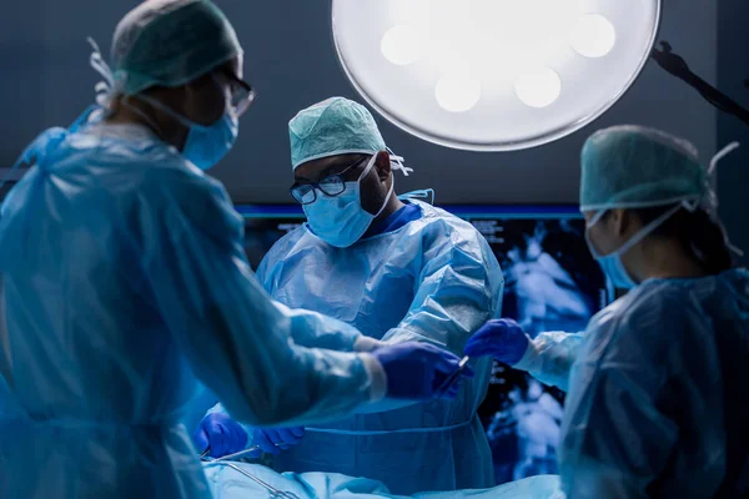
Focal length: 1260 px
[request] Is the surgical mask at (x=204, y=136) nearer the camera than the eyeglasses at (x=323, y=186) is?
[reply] yep
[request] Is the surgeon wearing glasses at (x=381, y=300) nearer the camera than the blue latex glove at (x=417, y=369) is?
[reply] nope
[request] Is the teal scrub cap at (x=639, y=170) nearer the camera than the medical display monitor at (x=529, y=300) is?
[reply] yep
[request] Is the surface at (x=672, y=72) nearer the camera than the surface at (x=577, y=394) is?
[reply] nope
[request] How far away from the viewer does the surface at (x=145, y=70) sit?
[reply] about 6.0 ft
